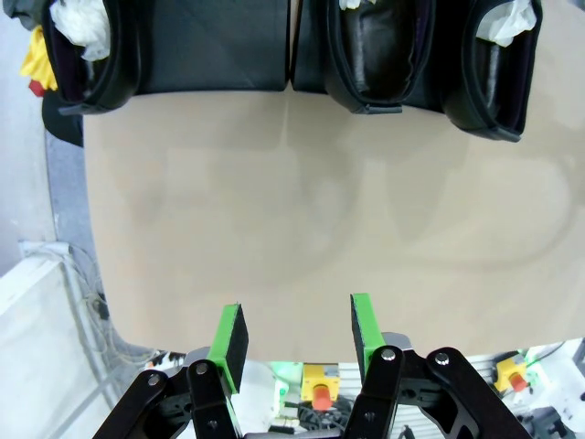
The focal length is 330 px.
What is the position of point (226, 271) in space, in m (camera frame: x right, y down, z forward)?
(-0.088, 0.060, 0.422)

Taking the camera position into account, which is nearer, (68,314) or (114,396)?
(68,314)

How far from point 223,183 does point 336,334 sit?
265 mm

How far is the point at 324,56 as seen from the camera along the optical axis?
0.225 m

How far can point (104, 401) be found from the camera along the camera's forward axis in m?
1.728

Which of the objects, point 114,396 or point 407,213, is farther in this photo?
point 114,396

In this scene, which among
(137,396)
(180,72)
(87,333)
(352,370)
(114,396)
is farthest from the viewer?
(114,396)

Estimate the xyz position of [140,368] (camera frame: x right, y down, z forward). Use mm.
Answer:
(-926, 860, 1719)

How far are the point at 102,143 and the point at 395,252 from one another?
0.398 metres

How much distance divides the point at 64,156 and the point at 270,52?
144.1cm

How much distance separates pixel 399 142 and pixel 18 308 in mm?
1601

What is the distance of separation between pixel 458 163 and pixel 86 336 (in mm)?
2019

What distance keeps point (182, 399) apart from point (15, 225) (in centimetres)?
196.0

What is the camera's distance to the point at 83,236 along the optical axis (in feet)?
4.572

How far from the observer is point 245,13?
0.246 metres

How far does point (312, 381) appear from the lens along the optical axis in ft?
1.994

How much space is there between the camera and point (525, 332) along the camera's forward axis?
18.92 inches

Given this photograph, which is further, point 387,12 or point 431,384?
point 387,12

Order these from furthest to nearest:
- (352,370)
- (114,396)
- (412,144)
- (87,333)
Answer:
(114,396), (87,333), (352,370), (412,144)

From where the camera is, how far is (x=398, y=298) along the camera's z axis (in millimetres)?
441

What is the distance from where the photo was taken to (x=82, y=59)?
0.702 feet

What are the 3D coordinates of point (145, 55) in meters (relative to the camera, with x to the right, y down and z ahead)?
(-0.138, -0.158, 0.260)

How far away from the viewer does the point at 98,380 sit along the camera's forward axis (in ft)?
5.561
